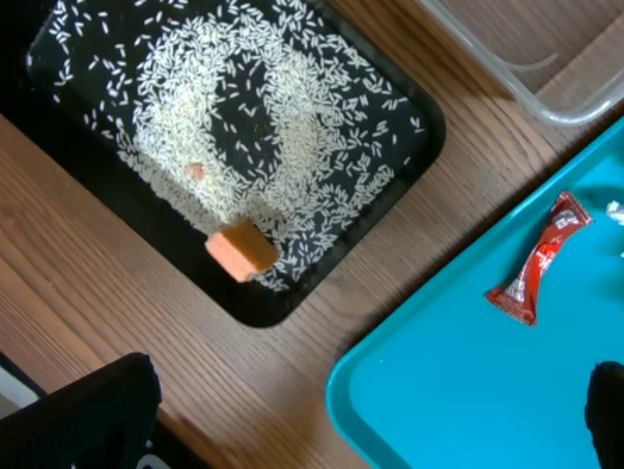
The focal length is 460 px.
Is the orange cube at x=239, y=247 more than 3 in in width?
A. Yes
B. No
B
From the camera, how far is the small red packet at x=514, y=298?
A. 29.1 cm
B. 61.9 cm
A
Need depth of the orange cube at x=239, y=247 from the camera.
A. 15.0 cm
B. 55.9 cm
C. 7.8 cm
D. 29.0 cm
D
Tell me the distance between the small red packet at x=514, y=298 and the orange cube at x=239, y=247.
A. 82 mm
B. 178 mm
B
